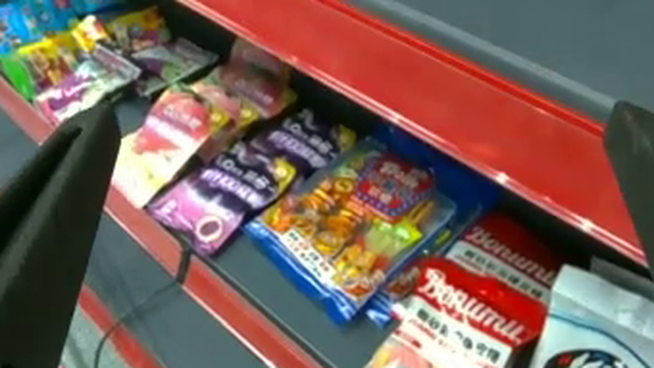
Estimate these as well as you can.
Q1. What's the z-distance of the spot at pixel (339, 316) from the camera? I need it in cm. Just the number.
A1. 63.2

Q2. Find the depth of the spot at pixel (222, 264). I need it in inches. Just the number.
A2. 27.6

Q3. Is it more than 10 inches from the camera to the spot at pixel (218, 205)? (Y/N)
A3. Y

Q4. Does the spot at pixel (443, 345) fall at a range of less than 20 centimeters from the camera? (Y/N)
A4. N

